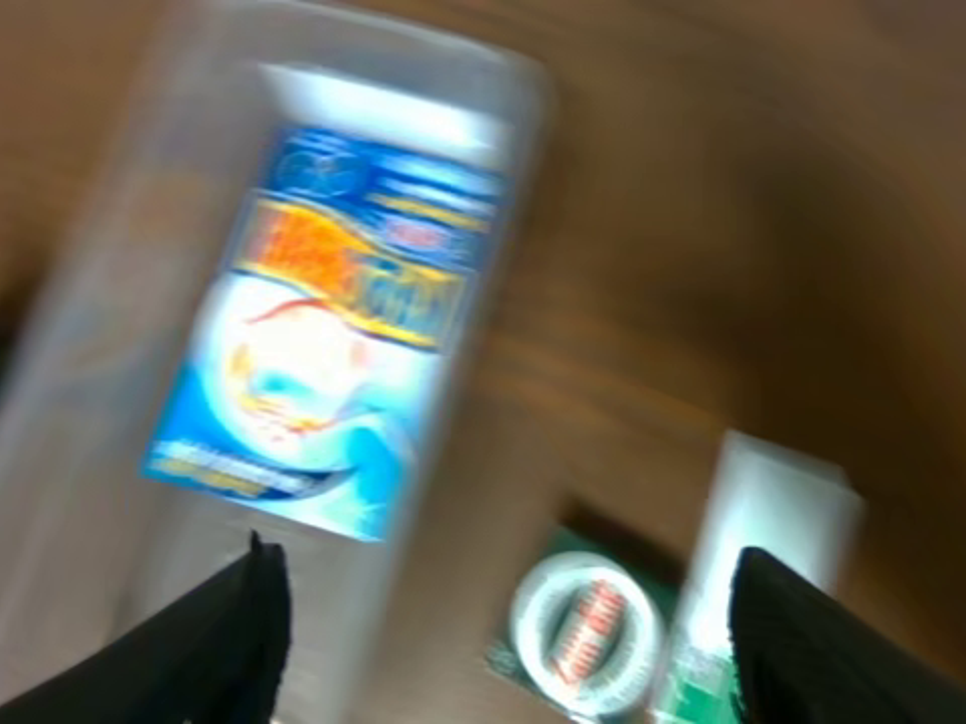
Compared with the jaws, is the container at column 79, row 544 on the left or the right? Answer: left
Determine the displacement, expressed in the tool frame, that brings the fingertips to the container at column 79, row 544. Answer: 19.7 cm to the left / 12.9 cm down / 16.1 cm forward
